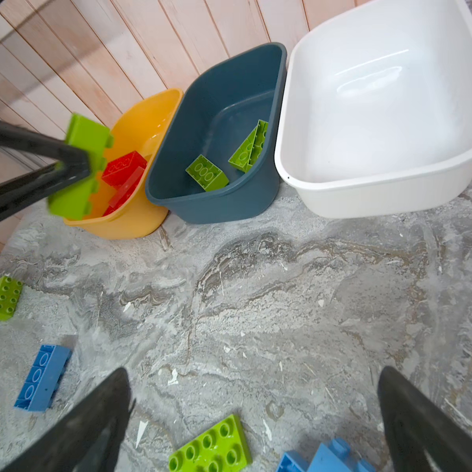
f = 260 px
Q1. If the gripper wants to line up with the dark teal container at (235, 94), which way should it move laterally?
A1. Left.

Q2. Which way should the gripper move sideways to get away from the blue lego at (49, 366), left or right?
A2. Right.

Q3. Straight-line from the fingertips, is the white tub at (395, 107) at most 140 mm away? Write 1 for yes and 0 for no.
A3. 0

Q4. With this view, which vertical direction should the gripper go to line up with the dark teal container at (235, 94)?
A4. Up.

